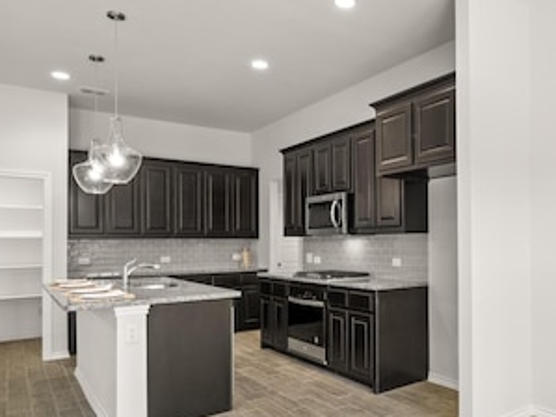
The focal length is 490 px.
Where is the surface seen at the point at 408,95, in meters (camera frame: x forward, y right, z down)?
(4.05, 1.10, -0.94)

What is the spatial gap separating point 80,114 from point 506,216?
5.79 m

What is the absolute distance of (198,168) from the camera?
7.46 meters

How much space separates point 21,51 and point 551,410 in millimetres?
5428

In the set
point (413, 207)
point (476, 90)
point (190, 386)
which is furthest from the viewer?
point (413, 207)

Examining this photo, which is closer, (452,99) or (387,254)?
(452,99)

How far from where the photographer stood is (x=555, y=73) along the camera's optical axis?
3223 millimetres

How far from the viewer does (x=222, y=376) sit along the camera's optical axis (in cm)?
390

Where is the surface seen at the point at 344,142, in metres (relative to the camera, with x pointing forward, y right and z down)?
(5.33, 0.76, -0.70)

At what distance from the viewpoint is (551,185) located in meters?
3.19

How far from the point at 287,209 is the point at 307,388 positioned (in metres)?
2.65

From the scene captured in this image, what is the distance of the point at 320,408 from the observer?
3791 millimetres

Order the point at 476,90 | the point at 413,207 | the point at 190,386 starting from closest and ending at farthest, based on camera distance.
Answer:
the point at 476,90 < the point at 190,386 < the point at 413,207

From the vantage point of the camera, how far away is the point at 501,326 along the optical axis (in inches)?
124

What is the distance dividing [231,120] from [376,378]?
4.56m

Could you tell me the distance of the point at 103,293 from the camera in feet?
13.3

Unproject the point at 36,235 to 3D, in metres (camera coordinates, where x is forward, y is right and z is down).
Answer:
(6.74, -2.76, 0.36)

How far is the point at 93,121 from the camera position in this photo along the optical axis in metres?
7.27

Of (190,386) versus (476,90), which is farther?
(190,386)

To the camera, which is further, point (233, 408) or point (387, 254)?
point (387, 254)

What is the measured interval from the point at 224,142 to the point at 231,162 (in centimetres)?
33

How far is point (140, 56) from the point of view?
514 cm

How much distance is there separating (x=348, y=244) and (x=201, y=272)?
235 centimetres
